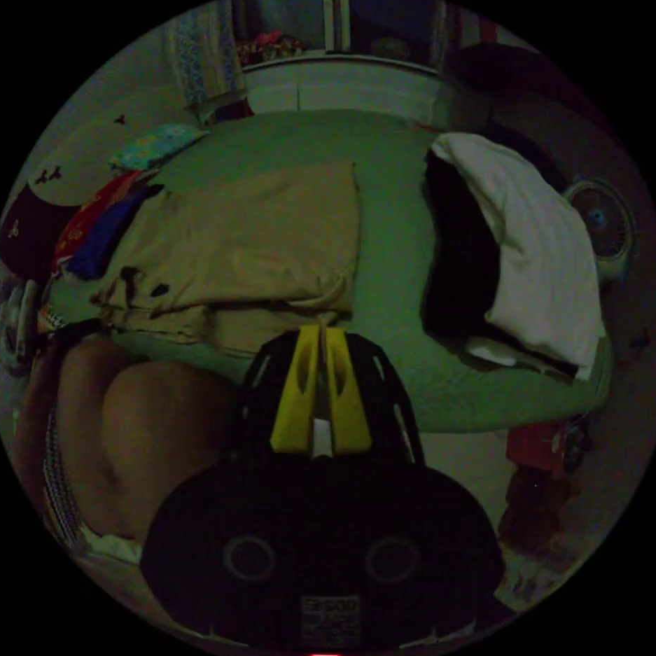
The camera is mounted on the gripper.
Question: depth of the surface at x=463, y=427
Answer: Roughly 14.8 cm

Question: What's the camera's distance to the surface at x=350, y=445?
Answer: Roughly 5.9 cm

Question: Of the surface at x=471, y=356 and the surface at x=475, y=339, which sits deeper in the scene?
Answer: The surface at x=471, y=356

Question: Compared with the surface at x=416, y=398, is the surface at x=423, y=314 farther from the camera? Yes or no?
Answer: Yes

Question: Guess how far the surface at x=154, y=319 is from the lens.
Answer: Roughly 19.8 cm

